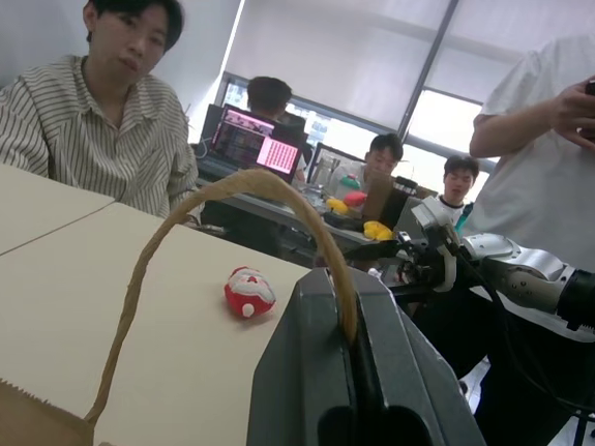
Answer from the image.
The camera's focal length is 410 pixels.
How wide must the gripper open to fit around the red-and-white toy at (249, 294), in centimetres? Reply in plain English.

To fit around the red-and-white toy at (249, 294), the fingers should spread 5.2 centimetres.

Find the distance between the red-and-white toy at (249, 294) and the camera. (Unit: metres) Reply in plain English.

The camera is separated from the red-and-white toy at (249, 294) by 0.482 metres.

